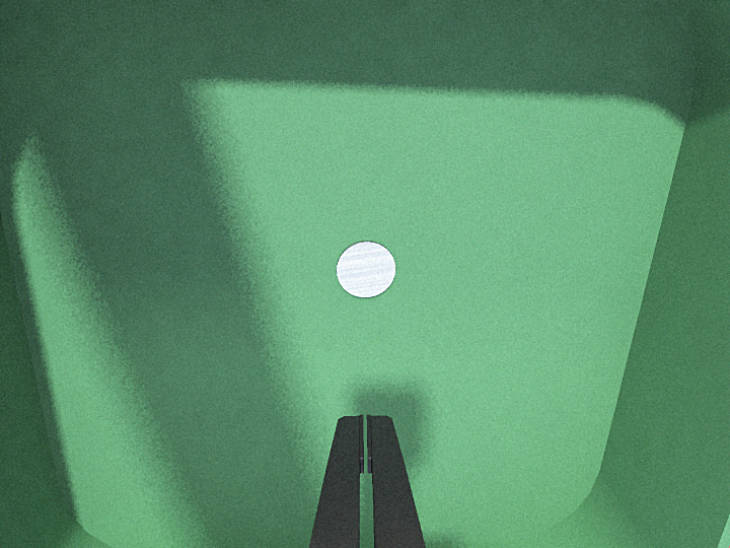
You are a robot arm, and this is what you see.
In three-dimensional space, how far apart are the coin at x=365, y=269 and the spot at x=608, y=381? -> 5 inches
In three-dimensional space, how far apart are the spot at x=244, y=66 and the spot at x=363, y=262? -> 3 inches
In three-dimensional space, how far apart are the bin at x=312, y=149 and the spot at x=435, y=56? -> 2 inches
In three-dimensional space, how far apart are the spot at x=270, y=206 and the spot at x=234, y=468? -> 5 inches
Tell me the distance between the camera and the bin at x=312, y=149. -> 8 inches
